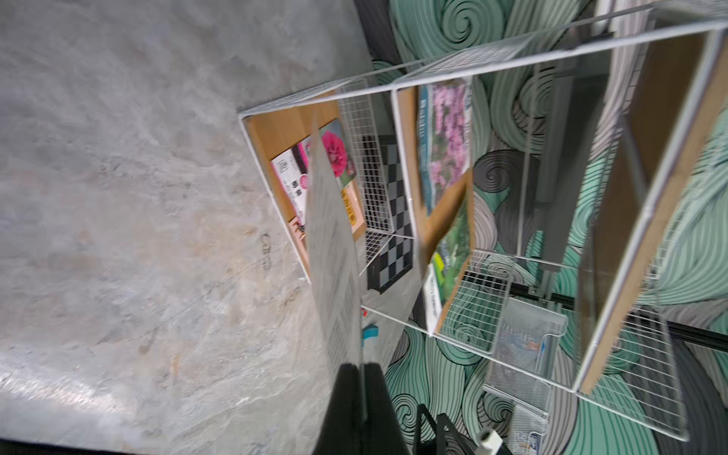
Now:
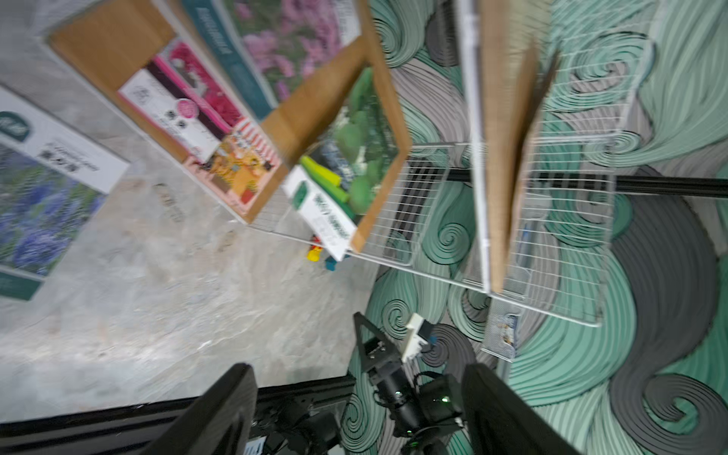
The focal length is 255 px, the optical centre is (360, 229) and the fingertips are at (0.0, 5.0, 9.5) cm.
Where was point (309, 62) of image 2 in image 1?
[449, 181]
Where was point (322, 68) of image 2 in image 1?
[452, 185]
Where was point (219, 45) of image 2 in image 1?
[422, 165]
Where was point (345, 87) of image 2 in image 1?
[459, 200]
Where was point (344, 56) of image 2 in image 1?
[460, 180]
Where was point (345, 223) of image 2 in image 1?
[437, 303]
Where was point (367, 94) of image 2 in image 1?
[465, 206]
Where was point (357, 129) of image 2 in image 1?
[456, 230]
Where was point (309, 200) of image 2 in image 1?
[429, 278]
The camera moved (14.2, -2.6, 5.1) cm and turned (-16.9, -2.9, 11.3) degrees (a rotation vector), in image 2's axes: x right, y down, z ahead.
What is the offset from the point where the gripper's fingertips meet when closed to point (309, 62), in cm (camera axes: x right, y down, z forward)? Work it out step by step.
Match in image 1: (449, 181)
Lens distortion: small
Without the rotation = (449, 181) rotated by (16.9, 2.9, -11.3) degrees = (455, 73)
Disparity in x = 455 - 309 = 146 px
Pixels from centre = 455 - 360 = 95 px
Depth = (focal length * move right - pixels from centre * move ahead) / disparity = (255 * 14.2 - 95 * 5.1) / 146 = (3621 - 484.5) / 146 = 3136.5 / 146 = 21.5 cm
Right of the camera ~ -4.3 cm
Down from the camera ~ -13.2 cm
From the fingertips = (right, down, depth) - fingertips = (-4.3, -13.2, 21.5) - (0.0, 5.0, 9.5) = (-4.3, -18.2, 12.0) cm
Is that point where the fingertips would close? no
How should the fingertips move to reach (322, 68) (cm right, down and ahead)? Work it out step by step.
Match in image 1: (452, 185)
Lens distortion: small
Without the rotation = (452, 185) rotated by (16.9, 2.9, -11.3) degrees = (459, 77)
Disparity in x = 459 - 322 = 137 px
Pixels from centre = 459 - 360 = 99 px
Depth = (focal length * move right - pixels from centre * move ahead) / disparity = (255 * 14.2 - 99 * 5.1) / 137 = (3621 - 504.9) / 137 = 3116.1 / 137 = 22.7 cm
Right of the camera ~ -3.4 cm
Down from the camera ~ -13.4 cm
From the fingertips = (right, down, depth) - fingertips = (-3.4, -13.4, 22.7) - (0.0, 5.0, 9.5) = (-3.4, -18.4, 13.2) cm
Is that point where the fingertips would close? no
